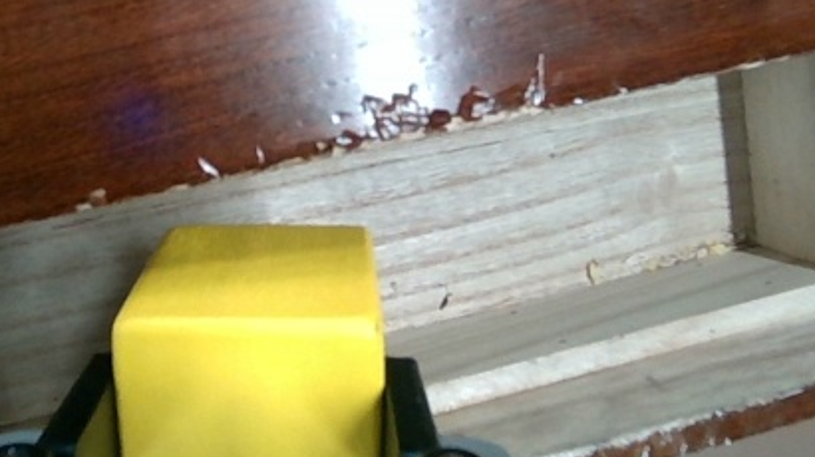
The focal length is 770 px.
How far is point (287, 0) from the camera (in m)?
0.148
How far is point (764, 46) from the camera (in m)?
0.168
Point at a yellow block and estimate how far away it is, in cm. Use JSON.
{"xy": [249, 380], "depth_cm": 13.9}
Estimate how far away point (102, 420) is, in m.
0.137
